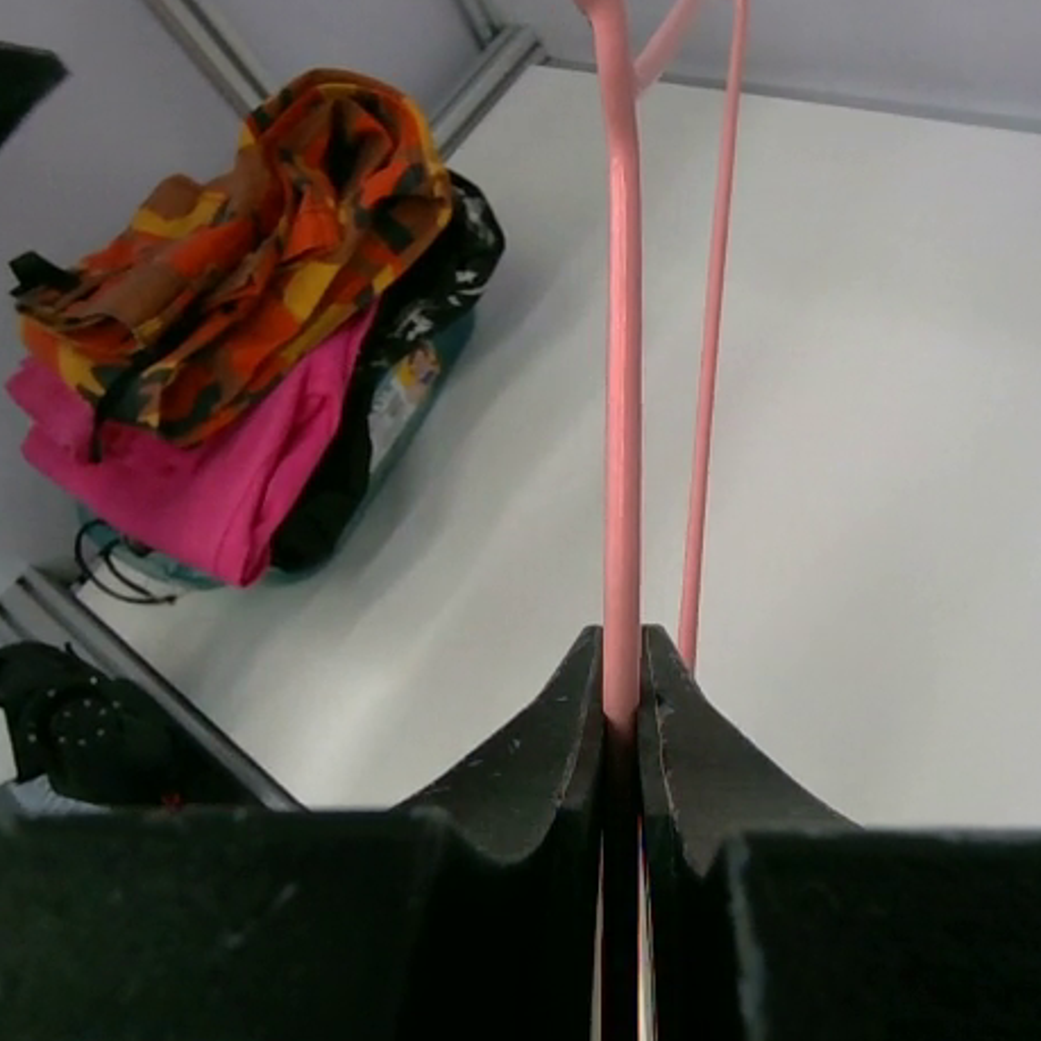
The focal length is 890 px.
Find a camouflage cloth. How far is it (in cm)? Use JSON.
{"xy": [241, 268], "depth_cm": 56.6}
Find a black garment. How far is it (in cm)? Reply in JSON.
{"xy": [443, 286], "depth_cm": 64.1}
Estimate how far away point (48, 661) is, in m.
0.564
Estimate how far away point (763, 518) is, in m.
0.590
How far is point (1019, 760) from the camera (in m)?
0.467
